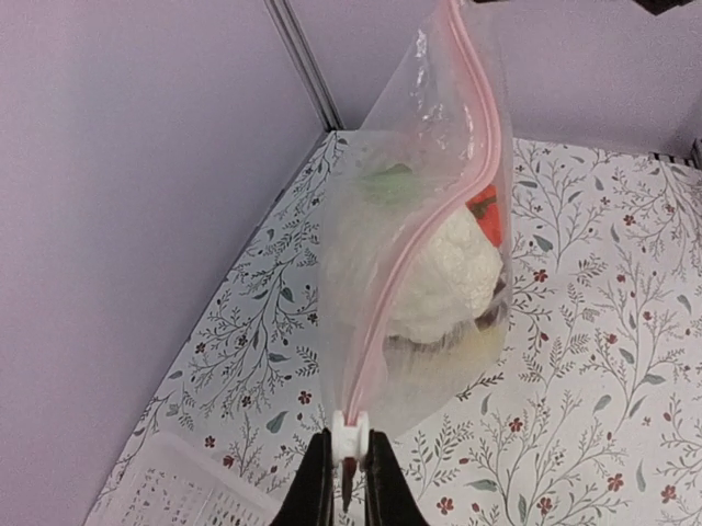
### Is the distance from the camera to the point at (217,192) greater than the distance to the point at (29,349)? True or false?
true

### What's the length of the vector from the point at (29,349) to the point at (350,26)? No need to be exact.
27 in

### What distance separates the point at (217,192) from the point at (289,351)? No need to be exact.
11 in

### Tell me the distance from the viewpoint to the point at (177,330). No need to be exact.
21 in

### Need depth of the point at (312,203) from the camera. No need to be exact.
24 in

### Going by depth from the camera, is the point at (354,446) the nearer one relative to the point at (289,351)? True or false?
true

